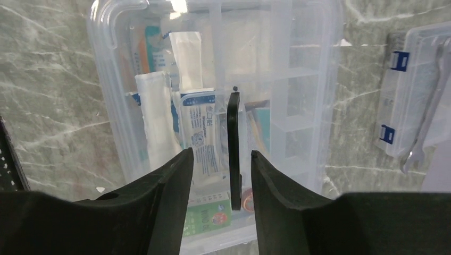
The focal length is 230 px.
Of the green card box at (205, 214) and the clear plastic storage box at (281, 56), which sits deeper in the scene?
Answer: green card box
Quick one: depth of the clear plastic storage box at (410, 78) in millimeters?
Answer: 328
